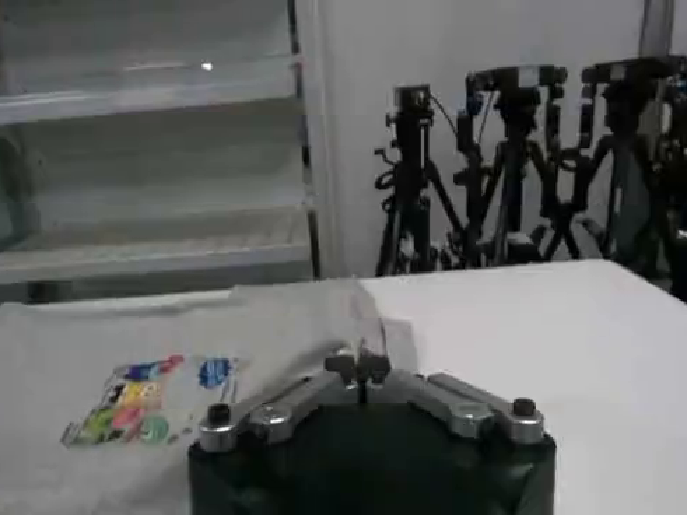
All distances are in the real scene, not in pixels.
how far between the spot at (381, 191) and the spot at (178, 49)
0.73 m

Less than 1.9 m between the lens and the spot at (178, 49)? Return a boolean.
true

Find the depth of the spot at (204, 139).
1.38 m

I'd like the distance from the camera to the spot at (297, 97).
0.88 m

distance from the spot at (297, 97) to the spot at (204, 139)?
0.60 m

